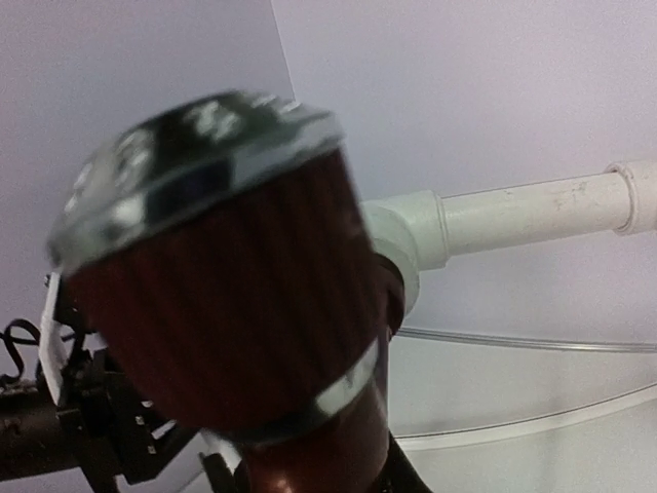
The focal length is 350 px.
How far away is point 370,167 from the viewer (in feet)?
2.131

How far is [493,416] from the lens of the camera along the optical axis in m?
0.445

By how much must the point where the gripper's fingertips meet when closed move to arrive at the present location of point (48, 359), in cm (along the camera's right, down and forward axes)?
(-14.8, 0.9, 5.0)

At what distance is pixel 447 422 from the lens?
1.523 feet

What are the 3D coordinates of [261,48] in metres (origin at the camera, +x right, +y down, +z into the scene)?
(-0.114, -0.377, 0.595)

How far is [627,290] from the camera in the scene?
0.446m

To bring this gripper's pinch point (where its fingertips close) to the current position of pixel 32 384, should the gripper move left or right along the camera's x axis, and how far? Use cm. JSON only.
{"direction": "left", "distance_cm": 17.2}

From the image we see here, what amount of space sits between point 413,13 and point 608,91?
0.332m

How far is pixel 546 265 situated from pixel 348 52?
0.513 meters

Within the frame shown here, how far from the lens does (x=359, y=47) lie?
0.558 metres

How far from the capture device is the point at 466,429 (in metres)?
0.437

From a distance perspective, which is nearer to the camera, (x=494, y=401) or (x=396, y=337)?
(x=494, y=401)

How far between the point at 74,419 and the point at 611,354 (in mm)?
713

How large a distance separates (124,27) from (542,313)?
2.740ft

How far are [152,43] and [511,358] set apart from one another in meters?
0.782

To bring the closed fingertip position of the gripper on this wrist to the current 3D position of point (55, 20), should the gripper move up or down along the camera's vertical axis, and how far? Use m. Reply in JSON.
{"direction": "up", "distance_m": 0.348}

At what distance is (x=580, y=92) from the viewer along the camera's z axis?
390 mm

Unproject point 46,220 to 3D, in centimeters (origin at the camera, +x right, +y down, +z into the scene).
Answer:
(-32.5, -3.2, 33.2)

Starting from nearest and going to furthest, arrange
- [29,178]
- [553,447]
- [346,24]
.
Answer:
1. [29,178]
2. [553,447]
3. [346,24]

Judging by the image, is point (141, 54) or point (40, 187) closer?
point (40, 187)

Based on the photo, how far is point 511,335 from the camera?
2.001 ft

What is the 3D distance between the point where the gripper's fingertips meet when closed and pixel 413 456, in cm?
42.8

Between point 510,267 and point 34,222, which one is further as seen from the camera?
point 510,267

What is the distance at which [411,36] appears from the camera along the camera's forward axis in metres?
0.501

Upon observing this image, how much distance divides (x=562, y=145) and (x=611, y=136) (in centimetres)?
8.4

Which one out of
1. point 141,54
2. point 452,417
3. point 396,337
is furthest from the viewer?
point 396,337

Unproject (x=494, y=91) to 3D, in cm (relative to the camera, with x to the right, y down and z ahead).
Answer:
(26.9, -24.1, 46.9)
